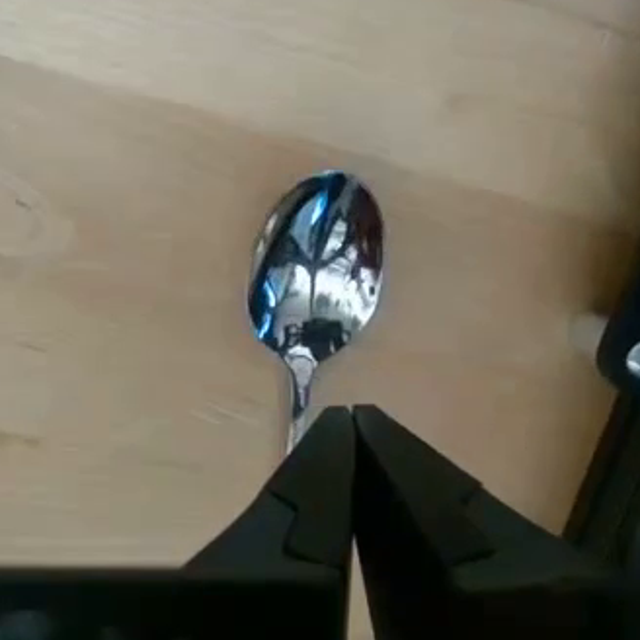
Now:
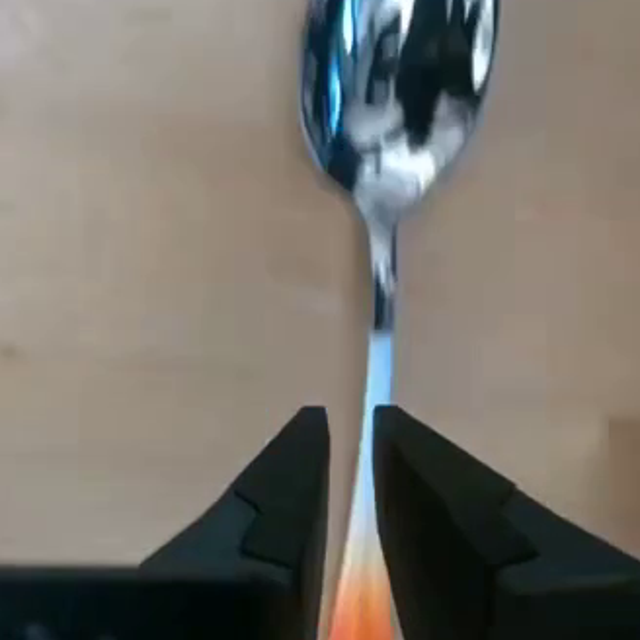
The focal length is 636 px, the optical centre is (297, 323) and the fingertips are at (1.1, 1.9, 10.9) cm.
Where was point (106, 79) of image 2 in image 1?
[117, 270]
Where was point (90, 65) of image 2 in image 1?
[107, 260]
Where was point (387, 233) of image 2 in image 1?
[306, 374]
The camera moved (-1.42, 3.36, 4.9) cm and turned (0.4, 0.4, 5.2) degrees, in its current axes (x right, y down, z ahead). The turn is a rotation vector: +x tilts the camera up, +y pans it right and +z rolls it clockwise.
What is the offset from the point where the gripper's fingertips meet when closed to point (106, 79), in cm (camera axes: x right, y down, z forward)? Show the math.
Same point in image 1: (117, 270)
Lens distortion: small
Corrected for the turn = (117, 270) rotated by (-0.4, -0.4, -5.2) degrees = (108, 291)
Parallax in y = 291 - 79 = 212 px
Pixels from centre = 291 - 323 = -32 px
Depth = (focal length * move down - pixels from centre * move ahead) / parallax = (636 * 3.36 - (-32) * 4.9) / 212 = (2136.96 - (-156.8)) / 212 = 2293.76 / 212 = 10.8 cm
Right of the camera = (x - centre x) * depth / focal length = (106 - 297) * 10.8 / 636 = -3.2 cm
Down from the camera = (y - centre y) * depth / focal length = (79 - 323) * 10.8 / 636 = -4.1 cm
Offset = (right, down, depth) - fingertips = (-3.2, -4.1, 10.8) - (1.1, 1.9, 10.9) = (-4.3, -6.0, -0.1) cm
Between the fingers? no
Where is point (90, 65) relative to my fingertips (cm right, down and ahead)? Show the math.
Same point in image 1: (107, 260)
Lens distortion: small
Corrected for the turn = (107, 260) rotated by (-0.4, -0.4, -5.2) degrees = (98, 282)
Parallax in y = 282 - 65 = 217 px
Pixels from centre = 282 - 323 = -41 px
Depth = (focal length * move down - pixels from centre * move ahead) / parallax = (636 * 3.36 - (-41) * 4.9) / 217 = (2136.96 - (-200.9)) / 217 = 2337.86 / 217 = 10.8 cm
Right of the camera = (x - centre x) * depth / focal length = (90 - 297) * 10.8 / 636 = -3.5 cm
Down from the camera = (y - centre y) * depth / focal length = (65 - 323) * 10.8 / 636 = -4.4 cm
Offset = (right, down, depth) - fingertips = (-3.5, -4.4, 10.8) - (1.1, 1.9, 10.9) = (-4.6, -6.3, -0.1) cm
Between the fingers? no
